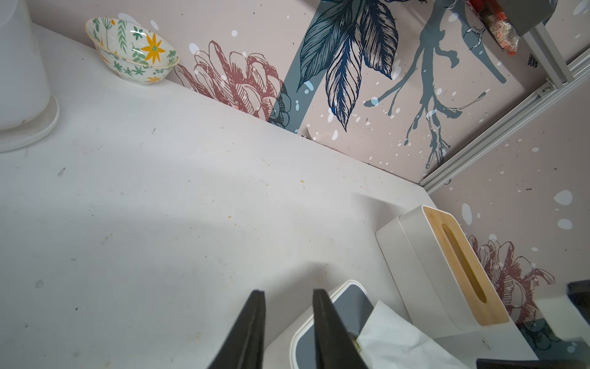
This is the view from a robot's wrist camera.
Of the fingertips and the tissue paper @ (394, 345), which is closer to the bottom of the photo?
the tissue paper @ (394, 345)
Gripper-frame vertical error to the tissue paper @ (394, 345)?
13.2 centimeters down
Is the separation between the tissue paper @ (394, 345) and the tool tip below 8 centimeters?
no
